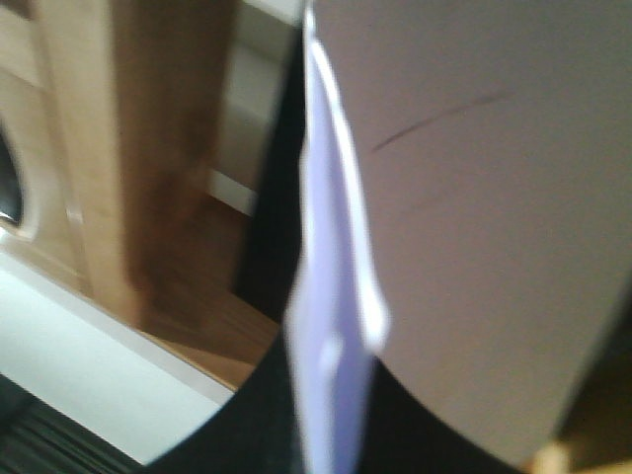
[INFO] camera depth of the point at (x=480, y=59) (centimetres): 23.4
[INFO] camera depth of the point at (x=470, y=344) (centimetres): 31.9
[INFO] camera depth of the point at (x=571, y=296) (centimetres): 28.9
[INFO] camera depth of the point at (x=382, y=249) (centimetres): 29.7
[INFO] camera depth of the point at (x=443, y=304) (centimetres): 30.9
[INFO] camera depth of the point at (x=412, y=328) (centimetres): 32.4
